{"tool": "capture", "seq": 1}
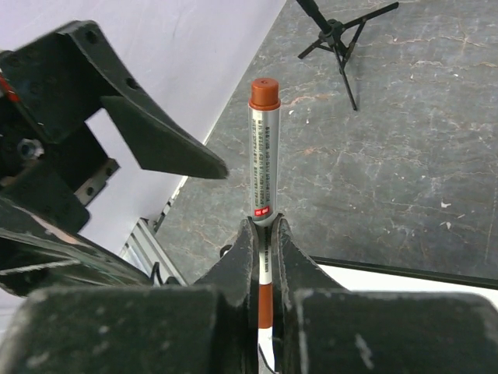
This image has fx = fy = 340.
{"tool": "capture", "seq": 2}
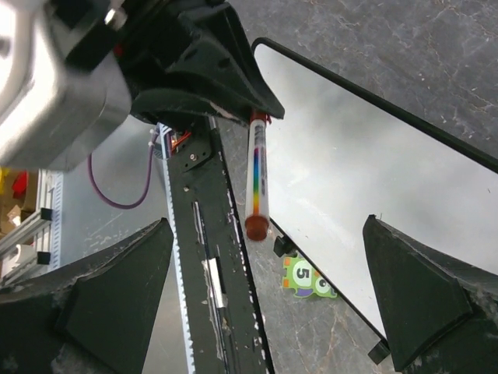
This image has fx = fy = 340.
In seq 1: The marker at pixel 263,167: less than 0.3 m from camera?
Yes

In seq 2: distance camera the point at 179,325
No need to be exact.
About 0.49 m

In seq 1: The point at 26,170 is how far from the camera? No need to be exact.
About 0.19 m

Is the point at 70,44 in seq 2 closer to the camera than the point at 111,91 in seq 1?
Yes

